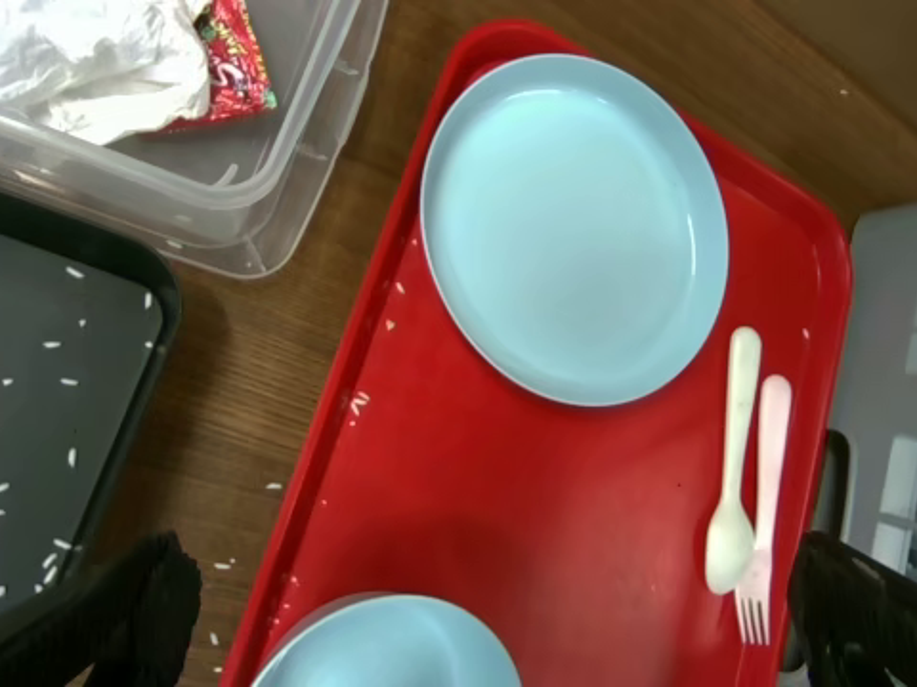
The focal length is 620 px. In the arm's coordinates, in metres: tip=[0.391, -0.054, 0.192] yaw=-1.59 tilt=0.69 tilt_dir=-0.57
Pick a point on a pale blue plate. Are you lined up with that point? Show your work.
Pale blue plate: at (575, 218)
Spot straight below the gripper: (316, 467)
Offset right in the picture ≈ 0.133 m
Offset up in the picture ≈ 0.132 m
Picture right, in the arm's axes = (cos(yaw), sin(yaw)) = (cos(-1.59), sin(-1.59)) = (-0.019, -1.000)
Picture up, in the arm's axes = (-sin(yaw), cos(yaw)) = (1.000, -0.019)
Move = offset right * picture right + offset up * picture up = 0.133 * (-0.019, -1.000) + 0.132 * (1.000, -0.019) = (0.129, -0.136) m
Goal = tip + move = (0.391, -0.054) + (0.129, -0.136) = (0.520, -0.190) m
Length of the move = sqrt(0.129^2 + (-0.136)^2) = 0.187 m
Lined up (within 0.02 m)? 0.187 >= 0.02, so no
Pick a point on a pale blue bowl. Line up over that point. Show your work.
Pale blue bowl: at (398, 640)
Spot straight below the gripper: (316, 467)
Offset right in the picture ≈ 0.036 m
Offset up in the picture ≈ -0.074 m
Picture right, in the arm's axes = (cos(yaw), sin(yaw)) = (cos(-1.59), sin(-1.59)) = (-0.019, -1.000)
Picture up, in the arm's axes = (-sin(yaw), cos(yaw)) = (1.000, -0.019)
Move = offset right * picture right + offset up * picture up = 0.036 * (-0.019, -1.000) + (-0.074) * (1.000, -0.019) = (-0.075, -0.035) m
Goal = tip + move = (0.391, -0.054) + (-0.075, -0.035) = (0.316, -0.089) m
Length of the move = sqrt((-0.075)^2 + (-0.035)^2) = 0.083 m
Lined up to begin with (within 0.02 m)? 0.083 >= 0.02, so no
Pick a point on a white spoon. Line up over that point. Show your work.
White spoon: at (728, 541)
Spot straight below the gripper: (316, 467)
Offset right in the picture ≈ 0.234 m
Offset up in the picture ≈ -0.048 m
Picture right, in the arm's axes = (cos(yaw), sin(yaw)) = (cos(-1.59), sin(-1.59)) = (-0.019, -1.000)
Picture up, in the arm's axes = (-sin(yaw), cos(yaw)) = (1.000, -0.019)
Move = offset right * picture right + offset up * picture up = 0.234 * (-0.019, -1.000) + (-0.048) * (1.000, -0.019) = (-0.052, -0.233) m
Goal = tip + move = (0.391, -0.054) + (-0.052, -0.233) = (0.339, -0.287) m
Length of the move = sqrt((-0.052)^2 + (-0.233)^2) = 0.239 m
Lined up to begin with (within 0.02 m)? 0.239 >= 0.02, so no
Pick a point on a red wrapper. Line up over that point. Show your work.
Red wrapper: at (245, 96)
Spot straight below the gripper: (316, 467)
Offset right in the picture ≈ -0.039 m
Offset up in the picture ≈ 0.154 m
Picture right, in the arm's axes = (cos(yaw), sin(yaw)) = (cos(-1.59), sin(-1.59)) = (-0.019, -1.000)
Picture up, in the arm's axes = (-sin(yaw), cos(yaw)) = (1.000, -0.019)
Move = offset right * picture right + offset up * picture up = -0.039 * (-0.019, -1.000) + 0.154 * (1.000, -0.019) = (0.155, 0.036) m
Goal = tip + move = (0.391, -0.054) + (0.155, 0.036) = (0.546, -0.018) m
Length of the move = sqrt(0.155^2 + 0.036^2) = 0.159 m
Lined up to begin with (within 0.02 m)? 0.159 >= 0.02, so no
